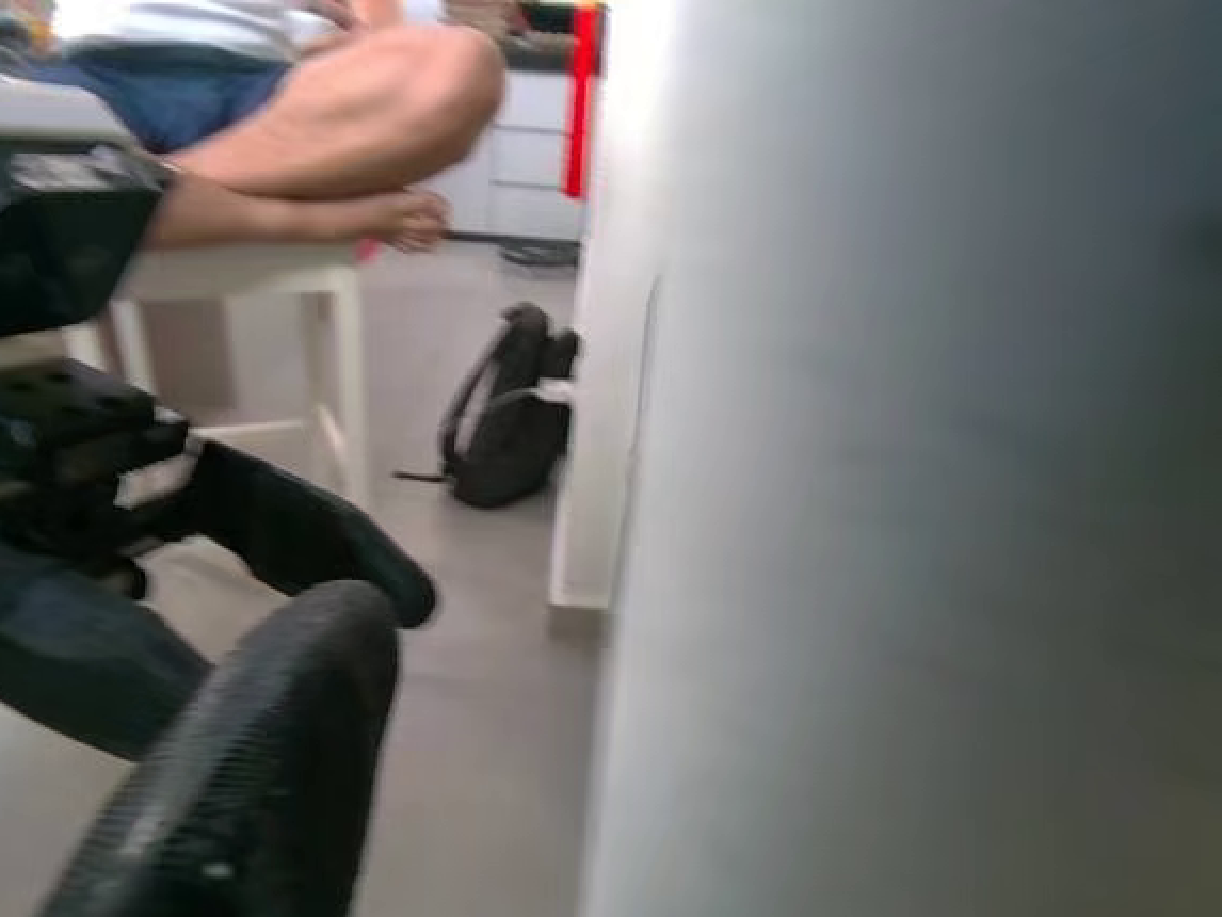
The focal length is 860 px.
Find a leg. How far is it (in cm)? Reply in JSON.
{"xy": [376, 116], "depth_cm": 88.7}
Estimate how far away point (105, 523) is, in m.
0.223
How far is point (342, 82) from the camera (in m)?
0.891
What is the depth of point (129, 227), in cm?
19.9
